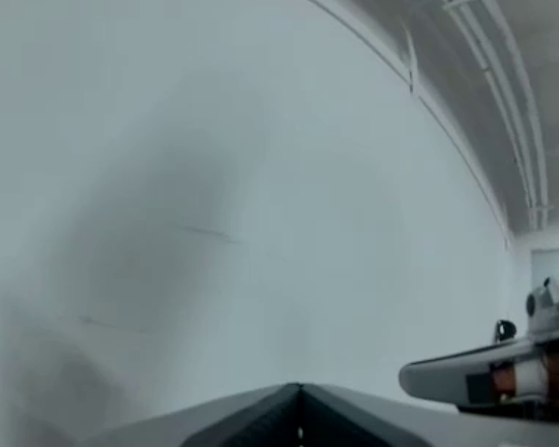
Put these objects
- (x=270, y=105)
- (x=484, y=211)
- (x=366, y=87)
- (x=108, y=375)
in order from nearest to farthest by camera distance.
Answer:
(x=108, y=375) < (x=270, y=105) < (x=366, y=87) < (x=484, y=211)

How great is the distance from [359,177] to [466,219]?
0.956m

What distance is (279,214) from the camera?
16.35 inches

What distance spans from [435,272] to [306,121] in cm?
69.6

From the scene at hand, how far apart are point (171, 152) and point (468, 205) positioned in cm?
144.9

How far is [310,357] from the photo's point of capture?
0.382m

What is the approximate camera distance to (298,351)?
37.3 centimetres

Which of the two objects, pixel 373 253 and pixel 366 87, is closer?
pixel 373 253

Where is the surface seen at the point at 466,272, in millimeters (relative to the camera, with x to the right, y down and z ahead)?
(974, 208, 921)

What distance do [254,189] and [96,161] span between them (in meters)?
0.254

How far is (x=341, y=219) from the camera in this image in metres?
0.494

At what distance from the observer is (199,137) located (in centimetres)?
37.1

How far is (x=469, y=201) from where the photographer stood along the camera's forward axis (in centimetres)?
110.4

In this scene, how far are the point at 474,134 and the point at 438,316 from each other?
1.734 meters

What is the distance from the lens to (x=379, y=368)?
0.473 m

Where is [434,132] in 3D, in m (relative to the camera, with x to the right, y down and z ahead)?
(0.735, -0.481, 0.949)

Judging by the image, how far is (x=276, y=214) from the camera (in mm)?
412

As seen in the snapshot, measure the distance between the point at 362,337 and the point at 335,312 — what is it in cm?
11.6

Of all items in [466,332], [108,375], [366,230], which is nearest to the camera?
[108,375]

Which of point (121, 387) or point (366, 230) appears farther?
point (366, 230)

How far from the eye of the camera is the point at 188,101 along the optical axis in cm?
37.5

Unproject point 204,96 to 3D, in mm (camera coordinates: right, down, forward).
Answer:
(-137, -237, 392)
